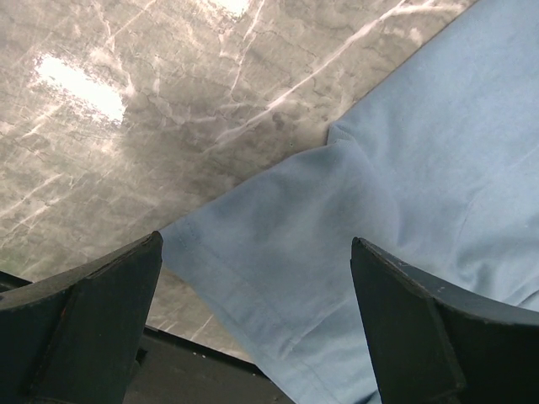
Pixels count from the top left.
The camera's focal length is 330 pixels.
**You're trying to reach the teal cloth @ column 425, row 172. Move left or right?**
Going by the photo, right.

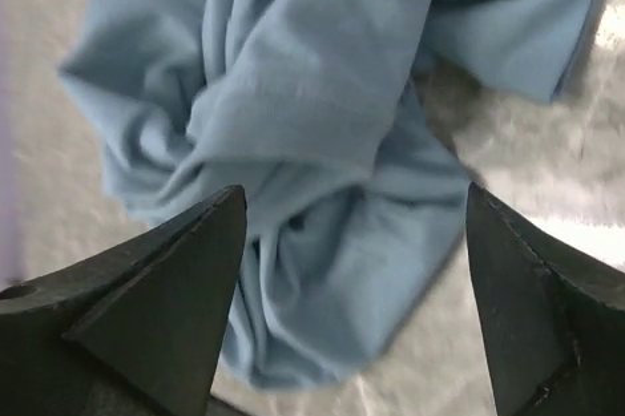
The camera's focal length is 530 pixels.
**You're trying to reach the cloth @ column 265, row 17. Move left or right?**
Going by the photo, left.

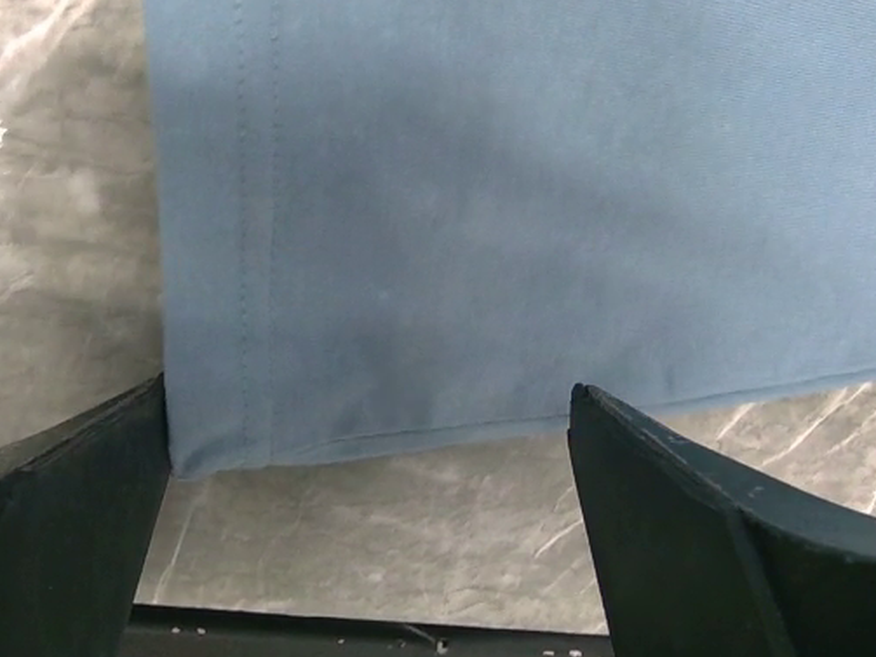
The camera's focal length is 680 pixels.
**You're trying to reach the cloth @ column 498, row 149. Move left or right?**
Going by the photo, right.

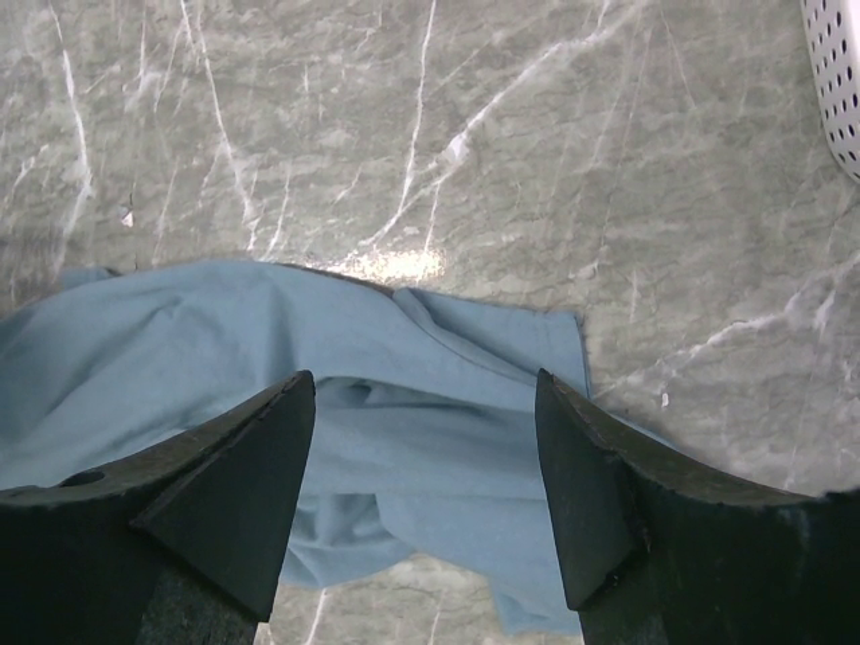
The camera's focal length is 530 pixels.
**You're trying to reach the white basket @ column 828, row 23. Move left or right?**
Going by the photo, right.

